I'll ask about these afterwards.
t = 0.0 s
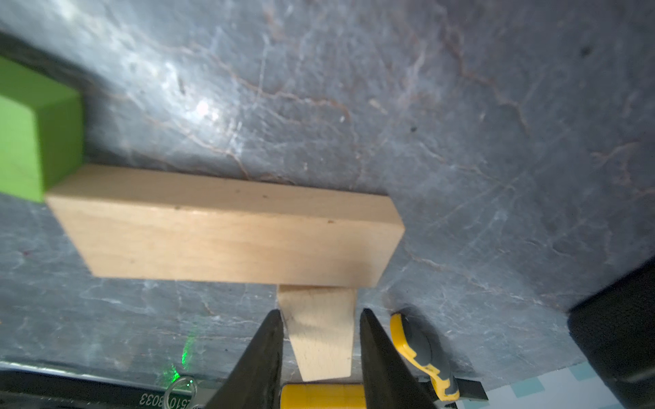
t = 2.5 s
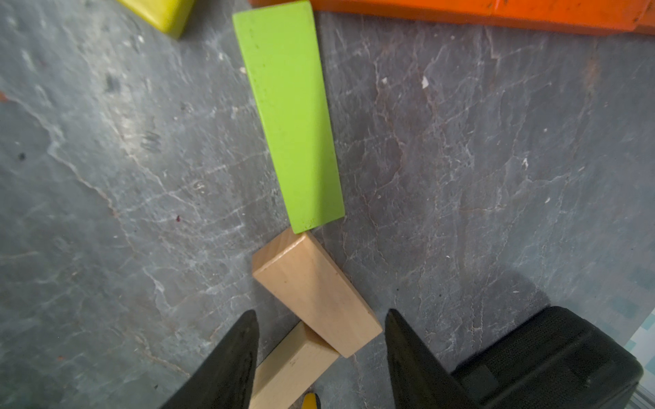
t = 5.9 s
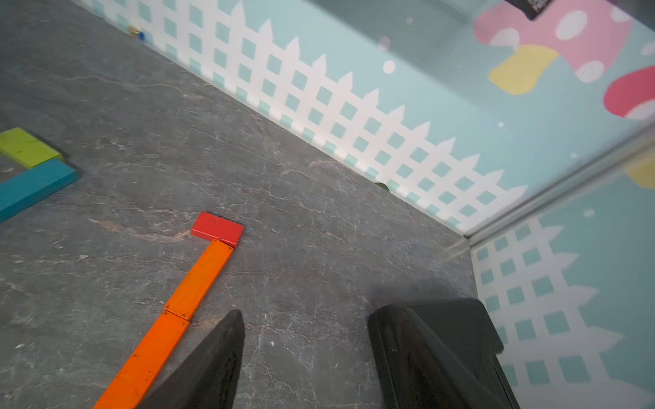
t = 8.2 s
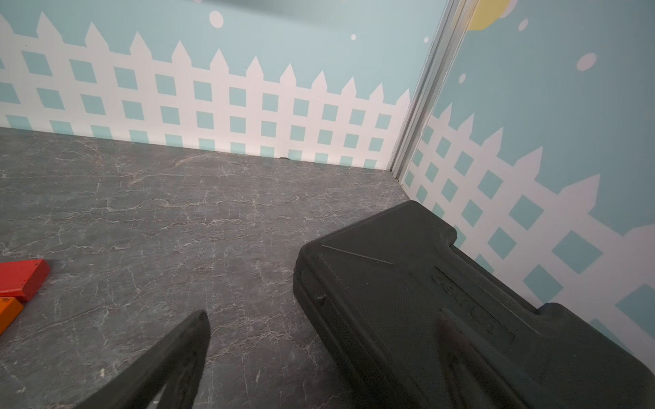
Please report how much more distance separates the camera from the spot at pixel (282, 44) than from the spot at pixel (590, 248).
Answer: 18.1 cm
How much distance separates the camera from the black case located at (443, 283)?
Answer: 20.4 cm
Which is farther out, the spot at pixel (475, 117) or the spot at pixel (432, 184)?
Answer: The spot at pixel (432, 184)
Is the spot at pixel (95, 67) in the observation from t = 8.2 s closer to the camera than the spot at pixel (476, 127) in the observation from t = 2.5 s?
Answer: Nope
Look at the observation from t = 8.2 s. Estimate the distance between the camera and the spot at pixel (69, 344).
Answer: 17.2 cm
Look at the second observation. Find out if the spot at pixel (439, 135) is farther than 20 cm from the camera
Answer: Nope
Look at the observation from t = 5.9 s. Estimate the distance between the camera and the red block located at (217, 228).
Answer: 32.0 cm
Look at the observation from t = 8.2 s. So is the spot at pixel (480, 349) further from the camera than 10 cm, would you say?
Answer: Nope
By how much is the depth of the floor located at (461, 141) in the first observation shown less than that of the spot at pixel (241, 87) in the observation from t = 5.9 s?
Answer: 48.1 cm
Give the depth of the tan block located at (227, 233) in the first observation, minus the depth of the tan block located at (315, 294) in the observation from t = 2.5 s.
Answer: -5.3 cm
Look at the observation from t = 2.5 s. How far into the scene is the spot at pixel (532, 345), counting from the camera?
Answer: 21.3 cm
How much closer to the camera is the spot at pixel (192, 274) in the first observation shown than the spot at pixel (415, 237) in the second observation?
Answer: 7.0 cm
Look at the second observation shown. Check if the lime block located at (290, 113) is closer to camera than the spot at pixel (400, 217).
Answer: Yep
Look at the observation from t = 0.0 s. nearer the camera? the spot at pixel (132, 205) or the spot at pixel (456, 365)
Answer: The spot at pixel (132, 205)
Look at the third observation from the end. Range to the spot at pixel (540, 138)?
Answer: 14.3 cm
